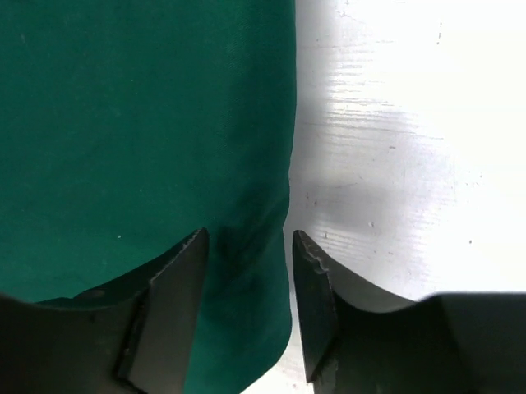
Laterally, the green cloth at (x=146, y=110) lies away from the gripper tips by 2.4 inches left.
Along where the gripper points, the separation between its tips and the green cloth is 2.9 inches.
